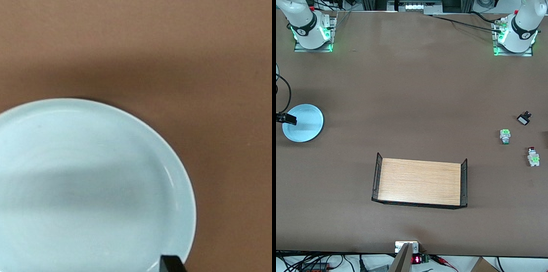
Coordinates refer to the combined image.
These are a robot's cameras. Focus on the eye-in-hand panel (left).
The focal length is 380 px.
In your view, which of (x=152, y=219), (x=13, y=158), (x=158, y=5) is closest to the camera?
(x=158, y=5)

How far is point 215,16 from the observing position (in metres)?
0.257

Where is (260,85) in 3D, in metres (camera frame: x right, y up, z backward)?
(0.084, 0.035, -0.273)

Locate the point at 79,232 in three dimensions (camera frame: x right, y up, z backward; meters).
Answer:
(-0.044, -0.075, -0.293)

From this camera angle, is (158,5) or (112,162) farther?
(112,162)

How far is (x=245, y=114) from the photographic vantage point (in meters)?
0.279

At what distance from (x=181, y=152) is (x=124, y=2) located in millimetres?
113

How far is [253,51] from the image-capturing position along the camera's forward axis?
0.266 m

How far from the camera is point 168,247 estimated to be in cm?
29.6

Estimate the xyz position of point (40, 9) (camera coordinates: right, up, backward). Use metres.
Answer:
(-0.064, 0.085, -0.245)

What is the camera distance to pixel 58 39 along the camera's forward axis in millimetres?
252

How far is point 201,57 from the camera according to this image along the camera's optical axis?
0.866 feet

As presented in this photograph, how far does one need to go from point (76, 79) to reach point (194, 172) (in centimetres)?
11.1

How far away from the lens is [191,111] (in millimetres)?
275

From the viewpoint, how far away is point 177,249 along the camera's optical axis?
0.295 metres

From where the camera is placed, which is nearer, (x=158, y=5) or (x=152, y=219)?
(x=158, y=5)

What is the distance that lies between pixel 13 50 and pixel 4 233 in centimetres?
14.3

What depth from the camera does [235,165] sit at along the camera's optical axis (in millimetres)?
290

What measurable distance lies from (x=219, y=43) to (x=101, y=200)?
13.9 centimetres

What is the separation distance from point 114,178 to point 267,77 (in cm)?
12.6

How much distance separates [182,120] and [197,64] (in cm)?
4.1

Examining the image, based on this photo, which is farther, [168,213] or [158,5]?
[168,213]

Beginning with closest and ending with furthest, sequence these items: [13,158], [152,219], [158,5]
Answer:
[158,5]
[13,158]
[152,219]
